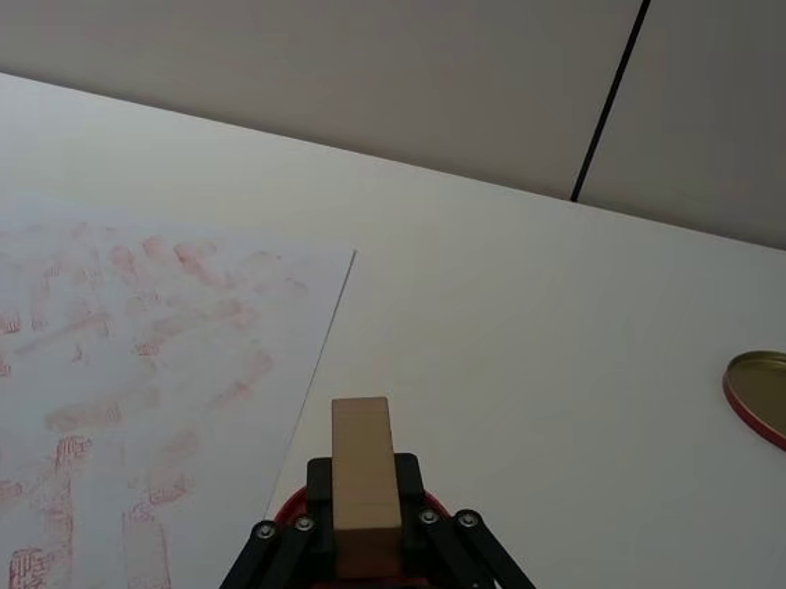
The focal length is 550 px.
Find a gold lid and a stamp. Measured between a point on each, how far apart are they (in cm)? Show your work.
Gold lid: at (765, 396), depth ≈ 24.0 cm
Stamp: at (363, 474), depth ≈ 15.6 cm
Difference in the image plane ≈ 18.1 cm
Depth difference = 24.0 − 15.6 = 8.4 cm
Distance = √(difference in the image plane² + depth difference²) = √(18.1² + 8.4²) = 20.0 cm
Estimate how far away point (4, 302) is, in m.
0.253
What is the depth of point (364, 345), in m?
0.252
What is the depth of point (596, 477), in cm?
20.7
